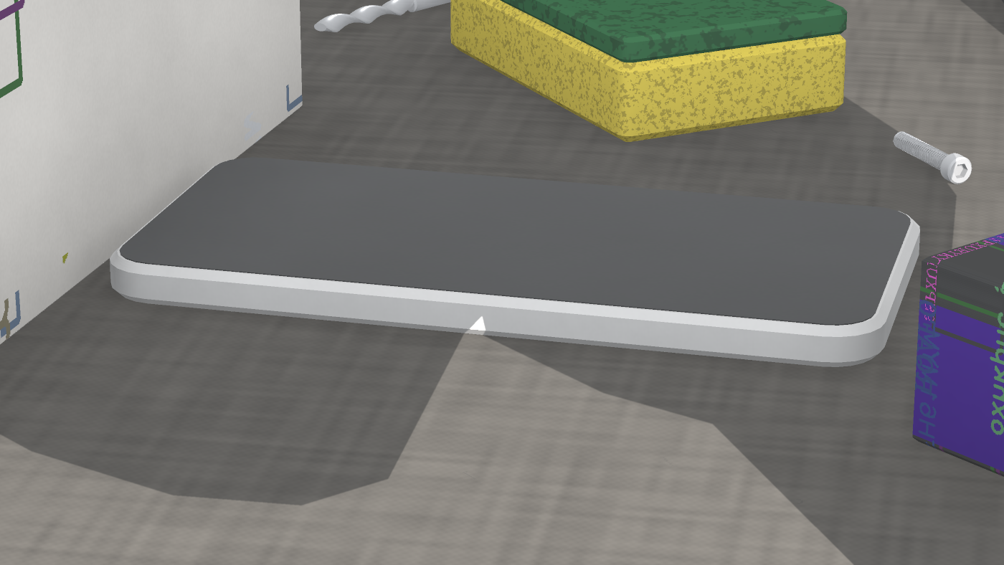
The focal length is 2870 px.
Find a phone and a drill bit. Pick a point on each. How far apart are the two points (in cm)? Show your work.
Phone: pixel (529, 260), depth ≈ 55.7 cm
Drill bit: pixel (373, 13), depth ≈ 75.5 cm
Offset across the image ≈ 7.7 cm
Depth offset = 75.5 − 55.7 = 19.8 cm
Distance = √(offset across the image² + depth offset²) = √(7.7² + 19.8²) = 21.2 cm
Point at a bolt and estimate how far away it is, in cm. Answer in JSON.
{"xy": [935, 158], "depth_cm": 63.2}
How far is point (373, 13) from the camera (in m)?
0.76
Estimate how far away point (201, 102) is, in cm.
62.0
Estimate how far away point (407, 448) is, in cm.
49.1
